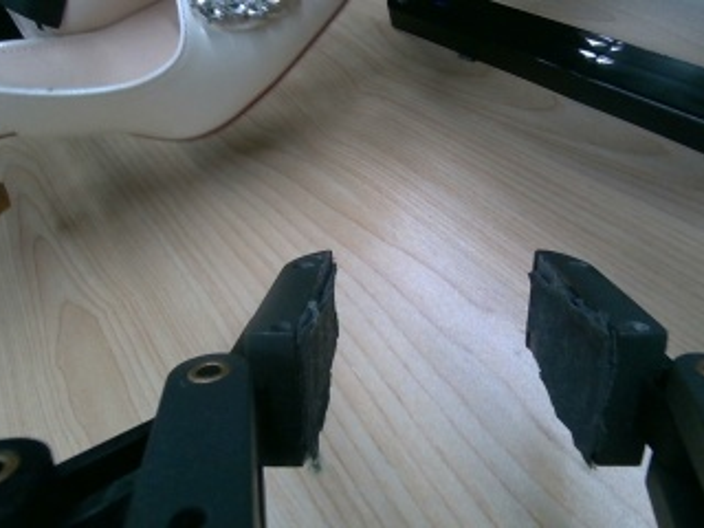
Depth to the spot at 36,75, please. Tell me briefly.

From where the picture was taken, the spot at 36,75 is about 8.9 in away.

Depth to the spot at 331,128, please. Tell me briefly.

From where the picture was taken, the spot at 331,128 is about 9.6 in away.

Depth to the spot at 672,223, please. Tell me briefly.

From where the picture was taken, the spot at 672,223 is about 6.2 in away.

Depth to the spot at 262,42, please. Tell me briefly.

From where the picture was taken, the spot at 262,42 is about 8.2 in away.

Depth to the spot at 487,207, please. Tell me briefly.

From where the picture was taken, the spot at 487,207 is about 7.3 in away.

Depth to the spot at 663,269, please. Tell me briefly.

From where the picture was taken, the spot at 663,269 is about 5.9 in away.

